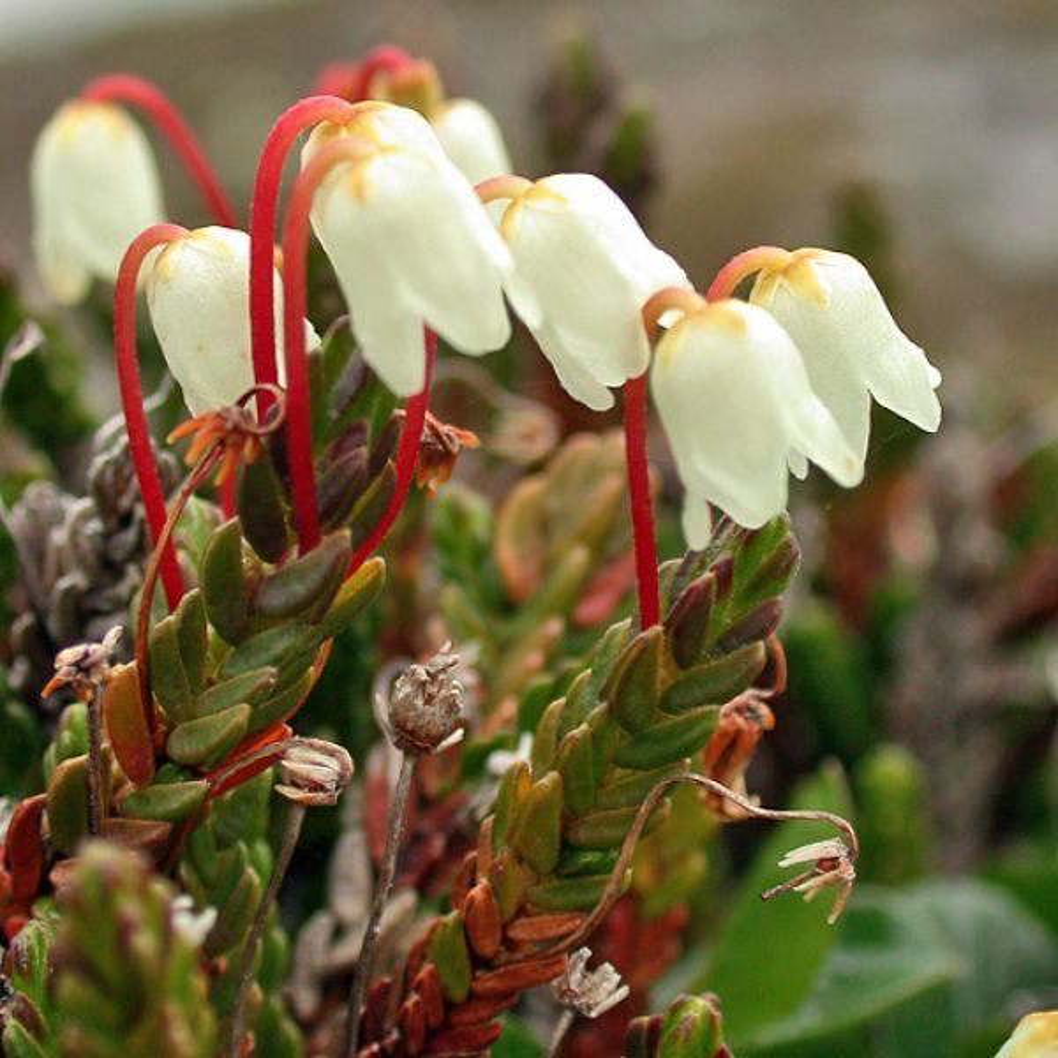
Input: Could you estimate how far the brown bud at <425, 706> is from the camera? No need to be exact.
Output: roughly 70mm
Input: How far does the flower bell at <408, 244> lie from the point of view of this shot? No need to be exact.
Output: roughly 63mm
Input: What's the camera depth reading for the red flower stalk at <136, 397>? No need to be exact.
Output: roughly 68mm
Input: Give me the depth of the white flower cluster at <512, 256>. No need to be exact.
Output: roughly 67mm
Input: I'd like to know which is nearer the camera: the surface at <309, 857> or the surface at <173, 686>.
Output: the surface at <173, 686>
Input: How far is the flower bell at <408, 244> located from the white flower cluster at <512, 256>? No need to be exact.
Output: roughly 5mm
